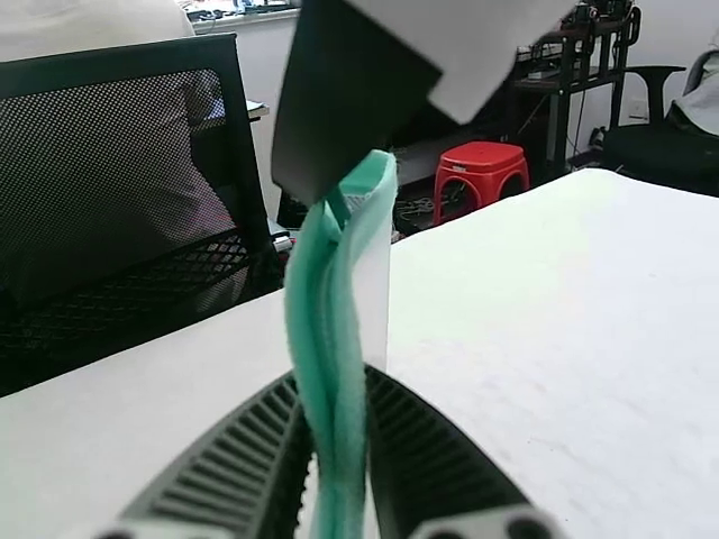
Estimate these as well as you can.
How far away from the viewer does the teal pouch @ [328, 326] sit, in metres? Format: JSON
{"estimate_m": 0.123}
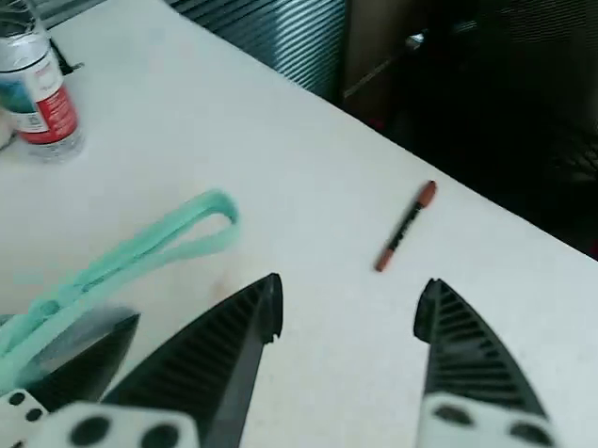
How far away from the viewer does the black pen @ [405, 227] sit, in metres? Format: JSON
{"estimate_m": 0.438}
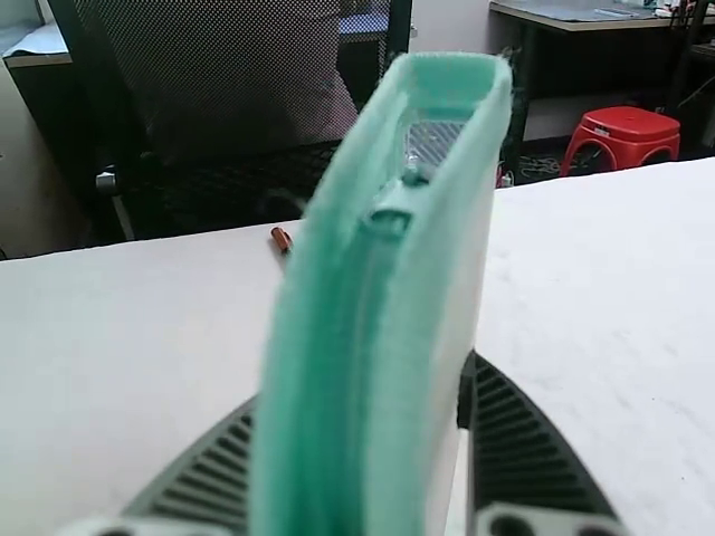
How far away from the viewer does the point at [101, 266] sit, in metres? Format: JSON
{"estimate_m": 0.459}
